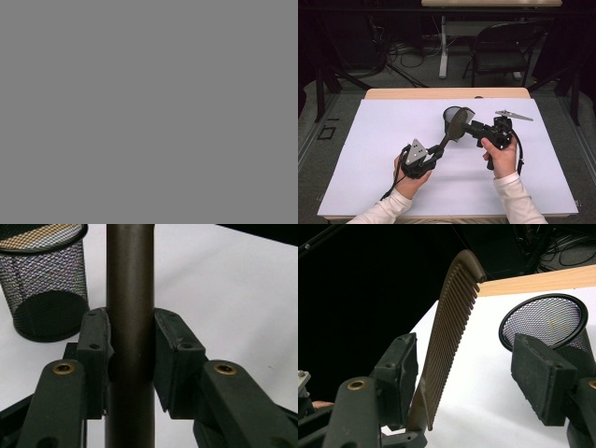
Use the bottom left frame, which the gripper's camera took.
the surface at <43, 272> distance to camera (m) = 0.192
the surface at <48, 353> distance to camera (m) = 0.233
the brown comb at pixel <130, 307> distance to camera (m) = 0.084
